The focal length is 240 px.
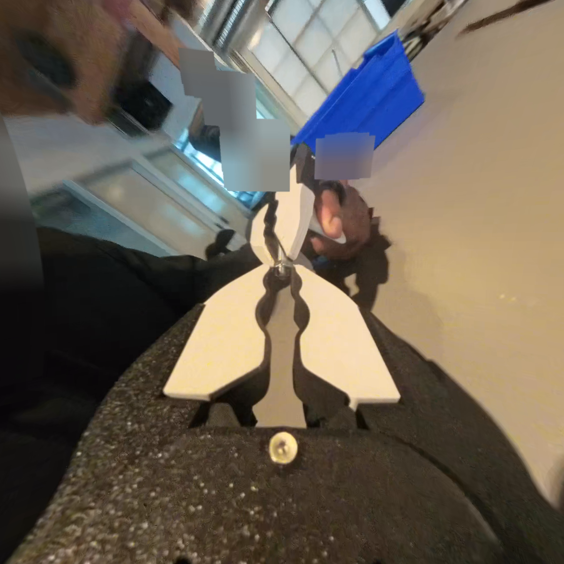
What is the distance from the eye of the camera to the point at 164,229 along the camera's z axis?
2.769 metres

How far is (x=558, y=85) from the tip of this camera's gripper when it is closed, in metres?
0.271

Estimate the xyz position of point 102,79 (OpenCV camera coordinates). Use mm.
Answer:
(-1881, -2117, 2474)

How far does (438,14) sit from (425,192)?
4.153 metres

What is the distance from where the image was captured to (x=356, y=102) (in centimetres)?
37.0

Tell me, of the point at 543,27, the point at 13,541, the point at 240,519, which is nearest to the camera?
the point at 240,519

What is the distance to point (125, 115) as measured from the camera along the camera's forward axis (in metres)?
3.334

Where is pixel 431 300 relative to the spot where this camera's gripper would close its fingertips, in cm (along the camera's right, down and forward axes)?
(10.5, 2.4, 2.2)

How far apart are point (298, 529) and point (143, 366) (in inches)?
2.15

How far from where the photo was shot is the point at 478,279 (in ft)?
0.489

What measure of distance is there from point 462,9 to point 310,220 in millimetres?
736

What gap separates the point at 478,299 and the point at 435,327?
1.12 inches

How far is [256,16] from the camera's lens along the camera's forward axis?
435.3cm

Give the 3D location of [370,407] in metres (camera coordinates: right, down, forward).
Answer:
(0.022, 0.032, 0.060)

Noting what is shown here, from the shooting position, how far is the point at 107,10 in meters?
2.147

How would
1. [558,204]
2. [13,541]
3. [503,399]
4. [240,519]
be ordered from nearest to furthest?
[240,519]
[503,399]
[558,204]
[13,541]

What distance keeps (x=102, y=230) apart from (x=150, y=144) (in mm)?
1808

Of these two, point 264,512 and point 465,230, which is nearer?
point 264,512

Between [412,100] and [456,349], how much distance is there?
412 millimetres

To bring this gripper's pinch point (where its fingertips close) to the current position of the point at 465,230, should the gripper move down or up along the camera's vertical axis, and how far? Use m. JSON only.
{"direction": "up", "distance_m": 0.028}

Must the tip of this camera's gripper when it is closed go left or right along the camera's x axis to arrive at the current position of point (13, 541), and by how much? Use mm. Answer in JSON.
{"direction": "left", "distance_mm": 194}

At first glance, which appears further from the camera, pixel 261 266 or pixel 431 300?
pixel 431 300

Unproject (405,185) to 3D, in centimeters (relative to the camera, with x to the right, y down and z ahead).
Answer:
(14.4, -11.2, 27.5)

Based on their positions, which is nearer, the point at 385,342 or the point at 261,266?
the point at 385,342

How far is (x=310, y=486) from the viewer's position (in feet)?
0.142

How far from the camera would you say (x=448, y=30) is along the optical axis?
48.9 centimetres

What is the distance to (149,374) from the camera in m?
0.067
